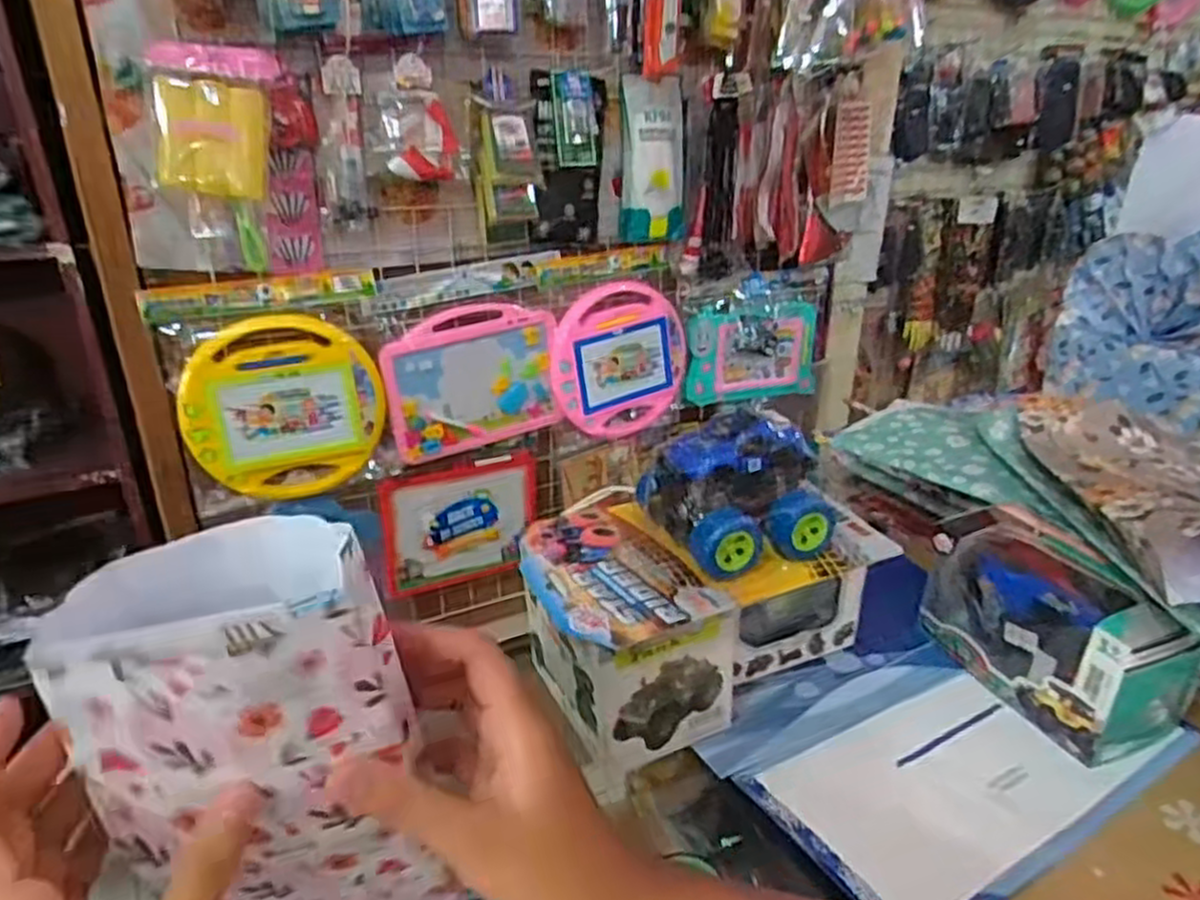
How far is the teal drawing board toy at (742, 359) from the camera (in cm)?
151.9
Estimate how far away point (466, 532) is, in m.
1.373
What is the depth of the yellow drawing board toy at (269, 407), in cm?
115.7
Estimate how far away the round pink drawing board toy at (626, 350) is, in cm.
138.8
